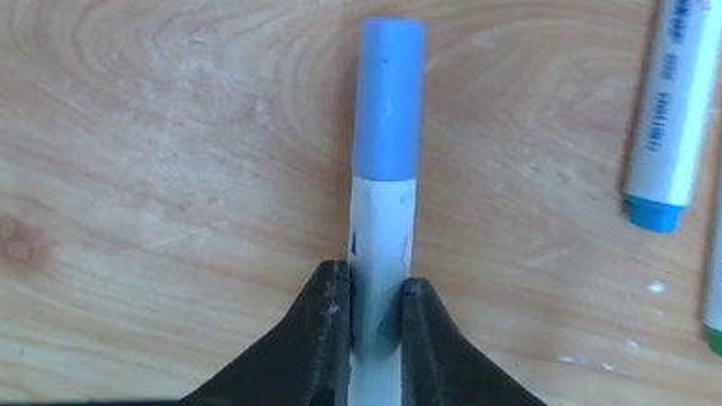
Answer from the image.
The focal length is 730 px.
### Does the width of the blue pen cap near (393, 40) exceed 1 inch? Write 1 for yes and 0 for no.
0

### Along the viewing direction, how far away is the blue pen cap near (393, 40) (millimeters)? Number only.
133

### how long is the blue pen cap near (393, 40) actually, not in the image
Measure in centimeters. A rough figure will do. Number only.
3

